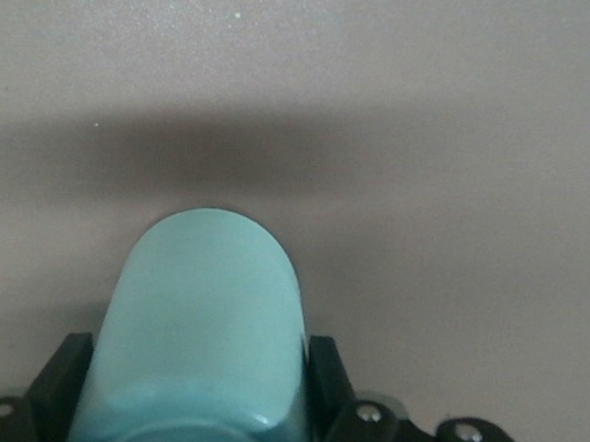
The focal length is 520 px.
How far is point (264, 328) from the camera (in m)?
0.134
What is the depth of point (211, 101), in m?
0.172
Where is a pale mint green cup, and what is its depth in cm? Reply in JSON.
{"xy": [191, 405], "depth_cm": 10.9}
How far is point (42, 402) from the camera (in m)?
0.119
